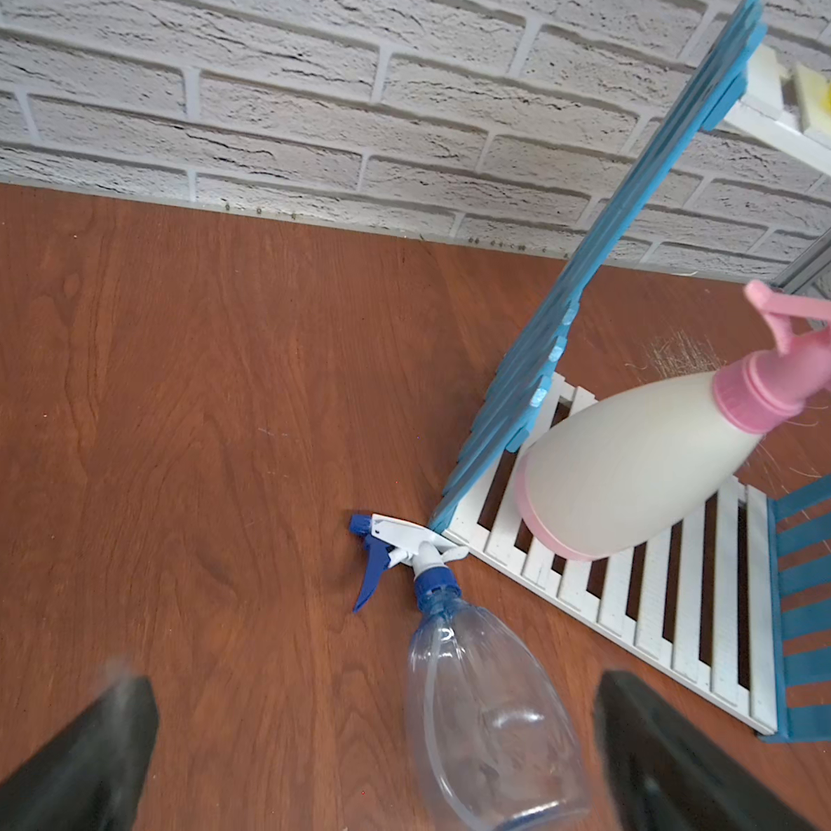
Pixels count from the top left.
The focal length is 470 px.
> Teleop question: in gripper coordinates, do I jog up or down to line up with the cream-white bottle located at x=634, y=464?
Down
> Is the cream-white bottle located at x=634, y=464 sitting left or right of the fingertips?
Right
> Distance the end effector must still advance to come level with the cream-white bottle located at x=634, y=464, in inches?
About 6.8 inches
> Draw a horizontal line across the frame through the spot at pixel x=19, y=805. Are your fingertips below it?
No
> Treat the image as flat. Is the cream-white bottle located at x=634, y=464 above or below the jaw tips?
Above
